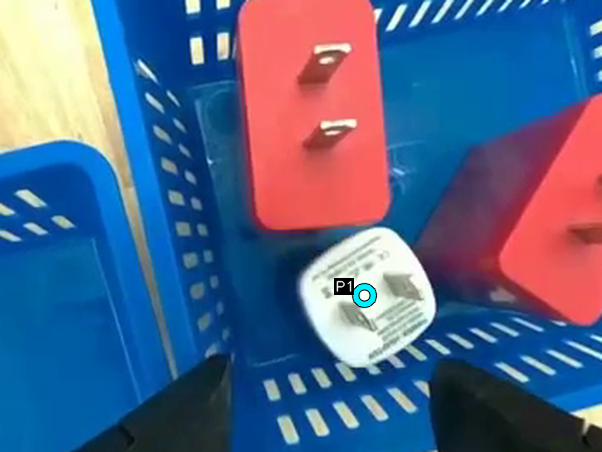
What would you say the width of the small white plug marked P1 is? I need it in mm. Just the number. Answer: 28
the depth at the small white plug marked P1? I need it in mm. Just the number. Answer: 126
